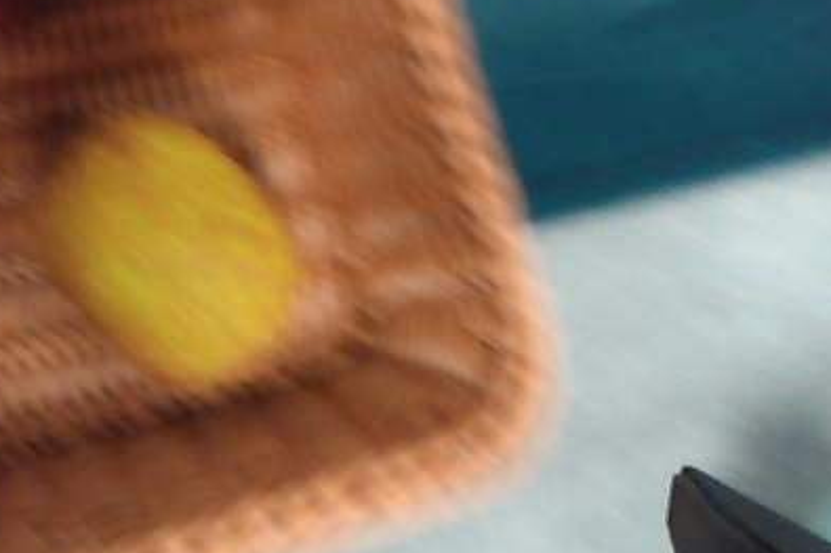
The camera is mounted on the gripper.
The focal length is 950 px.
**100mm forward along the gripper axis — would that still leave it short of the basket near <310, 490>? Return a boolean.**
false

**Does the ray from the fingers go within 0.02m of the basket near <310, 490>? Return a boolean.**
false

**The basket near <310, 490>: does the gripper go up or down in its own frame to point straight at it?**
down

